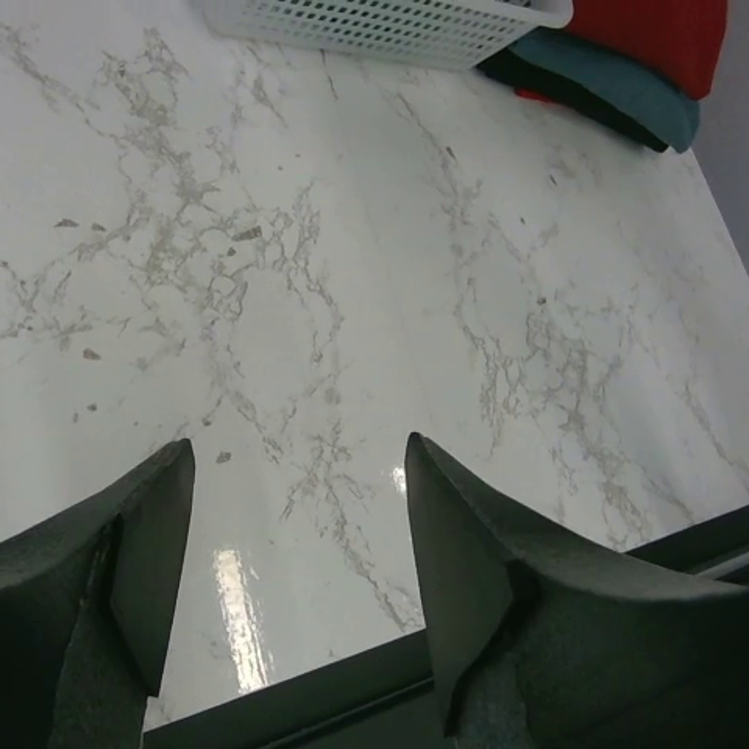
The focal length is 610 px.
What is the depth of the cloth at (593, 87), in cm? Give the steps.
True span: about 6.4 cm
Endpoints: (582, 112), (609, 51)
Apparent span = sqrt((609 - 582)^2 + (112 - 51)^2) = 67 px
Distance from the camera = focal length * true span / apparent span = 610 * 6.4 / 67 = 58.3 cm
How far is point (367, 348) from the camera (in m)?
0.46
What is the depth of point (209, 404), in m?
0.40
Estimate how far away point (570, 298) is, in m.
0.57
